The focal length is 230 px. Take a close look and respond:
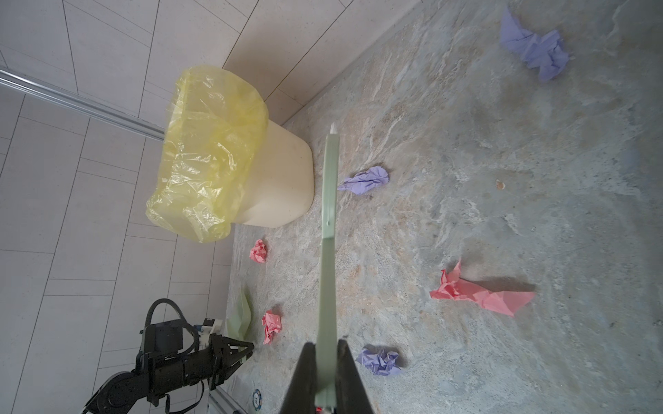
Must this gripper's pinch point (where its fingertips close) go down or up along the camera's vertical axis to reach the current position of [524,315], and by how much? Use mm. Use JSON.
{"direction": "down", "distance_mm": 33}

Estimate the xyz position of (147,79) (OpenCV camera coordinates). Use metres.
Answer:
(-0.435, -0.345, 0.590)

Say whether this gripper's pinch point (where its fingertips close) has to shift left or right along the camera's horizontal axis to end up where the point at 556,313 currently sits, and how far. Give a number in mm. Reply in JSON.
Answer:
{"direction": "right", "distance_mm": 218}

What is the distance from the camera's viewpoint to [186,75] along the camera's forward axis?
1.237 feet

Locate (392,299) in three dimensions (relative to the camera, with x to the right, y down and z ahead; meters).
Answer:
(0.106, 0.103, 0.336)

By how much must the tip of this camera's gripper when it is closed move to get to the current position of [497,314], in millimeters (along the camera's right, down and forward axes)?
(188, 38, 149)

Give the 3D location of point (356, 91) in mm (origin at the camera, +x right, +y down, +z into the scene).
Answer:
(74, -248, 466)

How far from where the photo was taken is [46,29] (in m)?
0.48

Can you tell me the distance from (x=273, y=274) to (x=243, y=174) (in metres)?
0.30

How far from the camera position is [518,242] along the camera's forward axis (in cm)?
24.0

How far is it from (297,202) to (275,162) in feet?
0.30

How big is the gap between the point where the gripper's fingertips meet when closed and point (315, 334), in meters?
0.38

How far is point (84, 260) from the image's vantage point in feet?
2.12

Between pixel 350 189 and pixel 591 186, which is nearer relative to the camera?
pixel 591 186

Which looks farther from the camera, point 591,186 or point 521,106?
point 521,106

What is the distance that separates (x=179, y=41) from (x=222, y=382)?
703mm

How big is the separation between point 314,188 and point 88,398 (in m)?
0.79

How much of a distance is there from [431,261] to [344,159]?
0.25 metres

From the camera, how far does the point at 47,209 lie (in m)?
0.61

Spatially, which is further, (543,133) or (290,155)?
(290,155)

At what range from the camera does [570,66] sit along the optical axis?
233 millimetres

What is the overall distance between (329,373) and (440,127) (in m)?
0.34

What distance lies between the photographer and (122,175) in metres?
0.73

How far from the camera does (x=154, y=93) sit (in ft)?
2.08

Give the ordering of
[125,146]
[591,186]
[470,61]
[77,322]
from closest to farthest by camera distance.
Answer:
[591,186] < [470,61] < [77,322] < [125,146]

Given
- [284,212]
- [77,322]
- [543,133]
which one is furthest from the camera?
[77,322]

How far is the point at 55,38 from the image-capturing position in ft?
1.63
